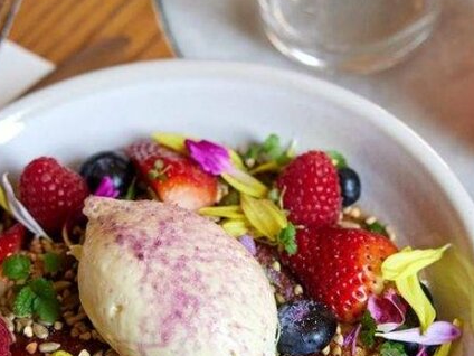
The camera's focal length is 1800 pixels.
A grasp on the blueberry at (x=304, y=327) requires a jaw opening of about 0.018 meters.
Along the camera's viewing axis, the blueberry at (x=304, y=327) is 0.530 meters out.
